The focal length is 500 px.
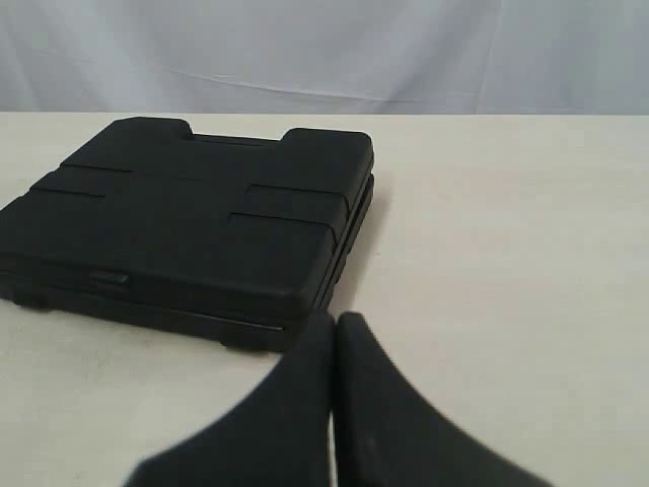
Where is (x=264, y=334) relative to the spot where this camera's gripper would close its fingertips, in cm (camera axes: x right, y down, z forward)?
(-4.0, 3.7, 20.0)

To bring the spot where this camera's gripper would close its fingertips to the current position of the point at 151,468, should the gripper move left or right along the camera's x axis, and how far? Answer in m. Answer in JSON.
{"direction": "left", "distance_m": 0.020}

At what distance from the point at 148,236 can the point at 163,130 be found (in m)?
0.17

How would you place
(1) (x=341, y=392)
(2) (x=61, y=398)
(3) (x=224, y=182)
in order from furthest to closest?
(3) (x=224, y=182), (2) (x=61, y=398), (1) (x=341, y=392)

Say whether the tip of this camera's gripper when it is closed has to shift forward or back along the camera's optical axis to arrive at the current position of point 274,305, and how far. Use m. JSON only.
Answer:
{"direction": "forward", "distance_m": 0.187}

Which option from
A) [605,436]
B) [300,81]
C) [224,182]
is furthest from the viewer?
[300,81]

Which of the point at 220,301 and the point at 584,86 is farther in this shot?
the point at 584,86

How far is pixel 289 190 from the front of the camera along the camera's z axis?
0.39 m

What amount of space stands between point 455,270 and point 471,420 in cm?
13.2

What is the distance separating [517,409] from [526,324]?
70 millimetres

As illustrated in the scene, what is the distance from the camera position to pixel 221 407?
302 millimetres

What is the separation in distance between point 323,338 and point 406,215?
369 millimetres

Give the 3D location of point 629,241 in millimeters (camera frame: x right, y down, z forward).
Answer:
(247, 15, 408)

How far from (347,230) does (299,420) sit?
31.4 cm

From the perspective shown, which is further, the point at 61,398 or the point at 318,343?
the point at 61,398

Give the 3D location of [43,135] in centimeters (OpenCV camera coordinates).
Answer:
(-36.3, -11.4, 65.3)

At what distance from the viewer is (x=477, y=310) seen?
0.36 metres

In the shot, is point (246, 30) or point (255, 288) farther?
point (246, 30)

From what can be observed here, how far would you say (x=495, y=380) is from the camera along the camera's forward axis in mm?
307

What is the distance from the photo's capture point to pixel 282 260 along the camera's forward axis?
1.073 feet

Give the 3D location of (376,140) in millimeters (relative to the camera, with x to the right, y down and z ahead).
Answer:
(63, -98, 589)

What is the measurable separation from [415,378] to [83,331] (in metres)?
0.23

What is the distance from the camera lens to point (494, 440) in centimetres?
27.5

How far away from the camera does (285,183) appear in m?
0.40

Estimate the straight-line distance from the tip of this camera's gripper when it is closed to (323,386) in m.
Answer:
0.04

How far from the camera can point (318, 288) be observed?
1.065 feet

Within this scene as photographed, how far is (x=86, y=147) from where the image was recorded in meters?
0.47
